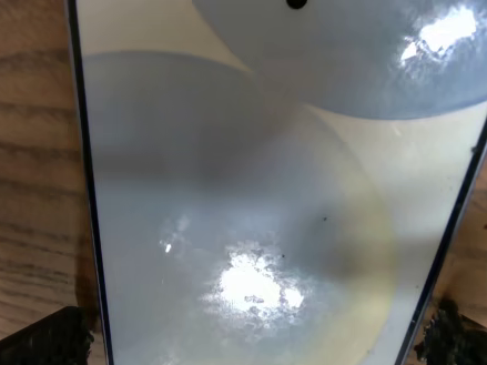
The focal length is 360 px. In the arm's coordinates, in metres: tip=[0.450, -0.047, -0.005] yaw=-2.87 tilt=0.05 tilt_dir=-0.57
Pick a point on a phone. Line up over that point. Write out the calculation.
Phone: at (288, 118)
Going straight down, the gripper lands at: (260, 327)
Error right in the picture ≈ 0.005 m
Error up in the picture ≈ 0.057 m
Picture right, in the arm's axes = (cos(yaw), sin(yaw)) = (cos(-2.87), sin(-2.87)) = (-0.963, -0.268)
Picture up, in the arm's axes = (-sin(yaw), cos(yaw)) = (0.268, -0.963)
Move = error right × picture right + error up × picture up = 0.005 × (-0.963, -0.268) + 0.057 × (0.268, -0.963) = (0.010, -0.056) m
New position = tip + move = (0.450, -0.047) + (0.010, -0.056) = (0.460, -0.103) m
Distance to move = √(0.010² + (-0.056)²) = 0.057 m
Lined up to begin with (within 0.02 m)? 0.057 ≥ 0.02, so no
